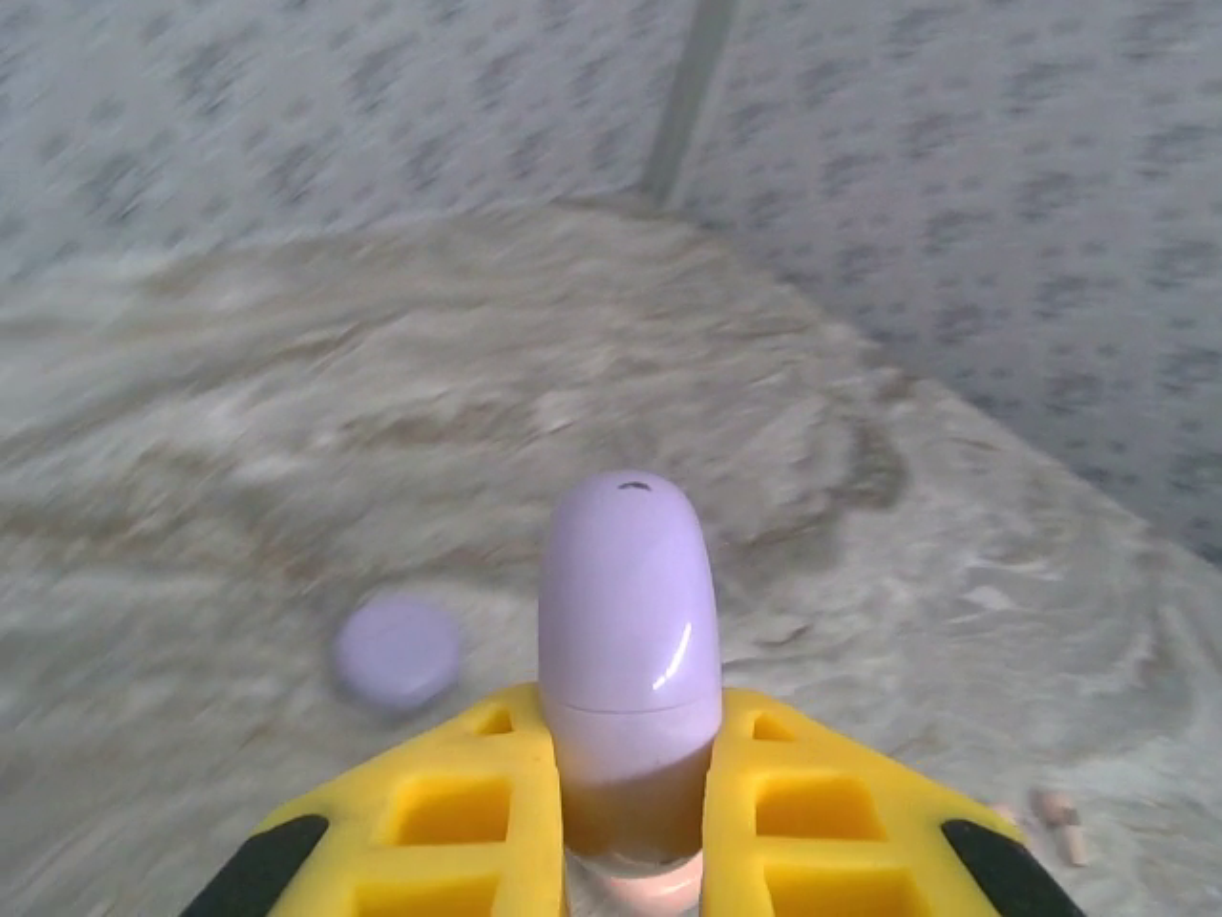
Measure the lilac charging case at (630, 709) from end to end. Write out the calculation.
Actual size ≈ 4.2 cm
Opposite edges: (630, 472), (630, 874)
Size in pixels = 874 - 472 = 402 px
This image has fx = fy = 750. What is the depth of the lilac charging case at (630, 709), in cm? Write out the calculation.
Distance = focal length * actual size / size in pixels = 750 * 4.2 / 402 = 7.8 cm
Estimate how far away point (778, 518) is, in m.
0.458
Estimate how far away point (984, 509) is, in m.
0.536
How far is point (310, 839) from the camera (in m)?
0.058
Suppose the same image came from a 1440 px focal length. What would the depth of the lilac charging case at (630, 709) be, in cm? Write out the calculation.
Distance = focal length * actual size / size in pixels = 1440 * 4.2 / 402 = 15.0 cm
